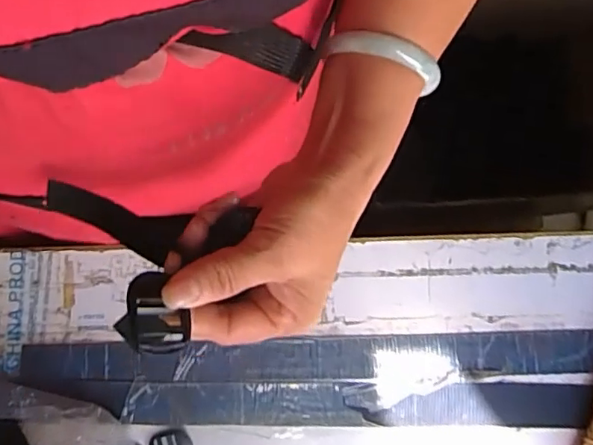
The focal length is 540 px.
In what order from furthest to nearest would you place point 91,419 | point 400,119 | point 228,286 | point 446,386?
point 446,386, point 91,419, point 400,119, point 228,286

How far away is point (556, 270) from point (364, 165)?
0.35 metres

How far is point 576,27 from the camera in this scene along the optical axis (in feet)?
3.40

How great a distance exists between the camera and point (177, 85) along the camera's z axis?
26.7 cm

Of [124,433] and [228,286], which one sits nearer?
[228,286]

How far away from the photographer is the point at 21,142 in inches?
10.59

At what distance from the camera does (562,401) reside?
0.56 metres

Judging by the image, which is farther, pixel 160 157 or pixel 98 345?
pixel 98 345

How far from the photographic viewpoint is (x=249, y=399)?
0.52 meters

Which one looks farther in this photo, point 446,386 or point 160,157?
point 446,386

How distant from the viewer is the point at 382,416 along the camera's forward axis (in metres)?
0.53

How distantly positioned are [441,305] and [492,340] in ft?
0.18

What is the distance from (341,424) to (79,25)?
0.45 metres

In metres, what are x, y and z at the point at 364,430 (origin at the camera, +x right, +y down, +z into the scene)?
(0.056, 0.185, 0.528)

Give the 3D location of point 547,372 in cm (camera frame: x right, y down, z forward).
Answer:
(22.3, 13.3, 55.4)

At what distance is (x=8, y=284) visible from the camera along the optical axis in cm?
49.6

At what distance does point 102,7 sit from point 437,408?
1.566 ft

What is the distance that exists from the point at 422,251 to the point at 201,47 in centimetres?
35.6

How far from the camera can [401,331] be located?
0.54 meters

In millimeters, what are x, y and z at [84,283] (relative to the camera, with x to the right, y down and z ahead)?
(-205, 58, 506)

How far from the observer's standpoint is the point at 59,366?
497 millimetres

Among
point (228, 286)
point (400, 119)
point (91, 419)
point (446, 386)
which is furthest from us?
point (446, 386)

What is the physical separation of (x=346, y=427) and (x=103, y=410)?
0.727 feet
